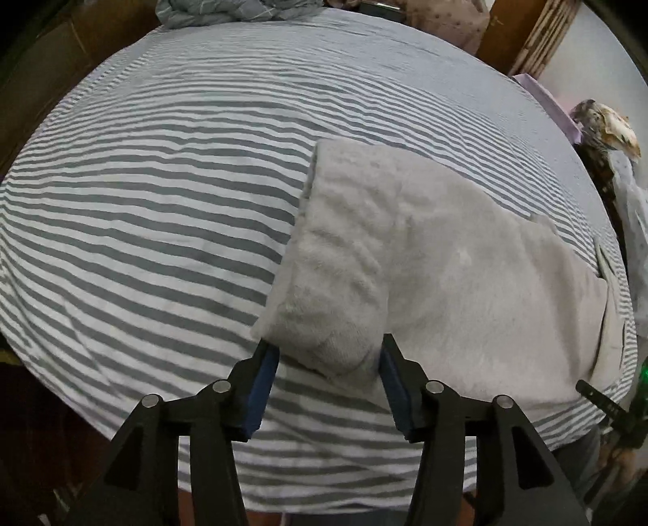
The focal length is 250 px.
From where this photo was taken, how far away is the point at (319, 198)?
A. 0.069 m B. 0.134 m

B

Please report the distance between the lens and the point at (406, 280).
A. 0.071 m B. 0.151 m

B

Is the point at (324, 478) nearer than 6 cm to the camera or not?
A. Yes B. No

B

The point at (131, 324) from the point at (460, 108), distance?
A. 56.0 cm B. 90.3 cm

A

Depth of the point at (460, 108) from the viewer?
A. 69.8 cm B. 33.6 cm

B

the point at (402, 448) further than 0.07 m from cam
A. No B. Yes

B

